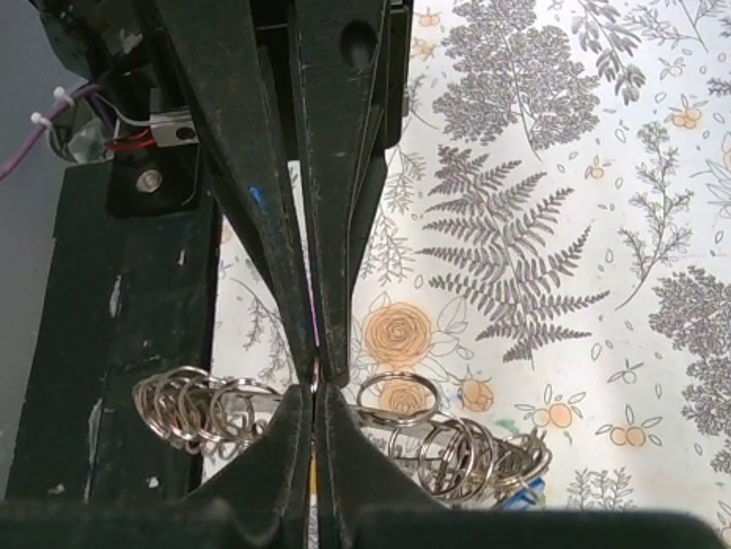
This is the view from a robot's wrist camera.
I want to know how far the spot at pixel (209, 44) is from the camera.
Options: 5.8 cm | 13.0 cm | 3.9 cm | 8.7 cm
13.0 cm
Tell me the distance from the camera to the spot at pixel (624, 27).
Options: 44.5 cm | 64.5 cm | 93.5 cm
44.5 cm
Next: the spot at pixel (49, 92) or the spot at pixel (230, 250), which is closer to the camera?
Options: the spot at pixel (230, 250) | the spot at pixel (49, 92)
the spot at pixel (230, 250)
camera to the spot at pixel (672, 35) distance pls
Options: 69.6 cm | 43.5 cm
43.5 cm
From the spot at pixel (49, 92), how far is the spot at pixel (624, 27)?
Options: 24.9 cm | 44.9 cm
44.9 cm
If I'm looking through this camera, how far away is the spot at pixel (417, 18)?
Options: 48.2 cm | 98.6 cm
48.2 cm
